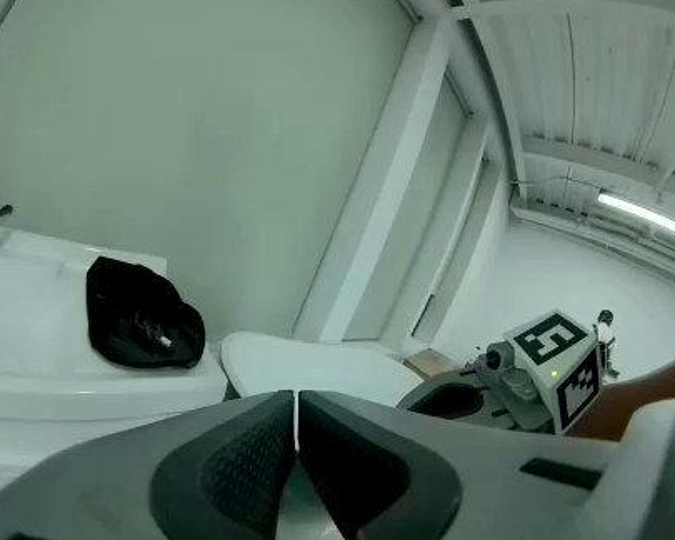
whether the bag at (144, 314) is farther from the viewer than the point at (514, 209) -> No
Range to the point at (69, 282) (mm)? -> 354 millimeters
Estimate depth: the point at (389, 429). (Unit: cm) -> 6.8 centimeters
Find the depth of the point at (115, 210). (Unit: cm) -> 56.1 centimeters
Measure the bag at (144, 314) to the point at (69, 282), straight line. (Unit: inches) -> 10.1 inches
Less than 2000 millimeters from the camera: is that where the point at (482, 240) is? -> No
